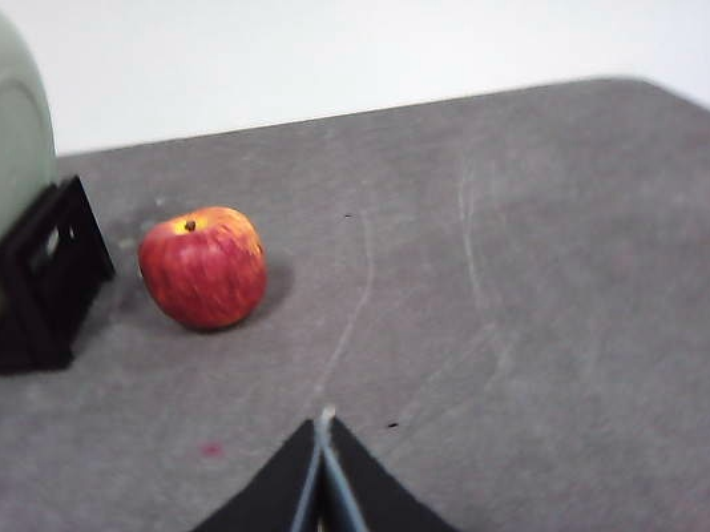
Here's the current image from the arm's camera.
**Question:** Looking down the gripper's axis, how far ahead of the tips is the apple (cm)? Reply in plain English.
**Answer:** Approx. 21.3 centimeters.

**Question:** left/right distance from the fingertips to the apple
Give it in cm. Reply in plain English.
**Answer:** 6.8 centimeters to the left.

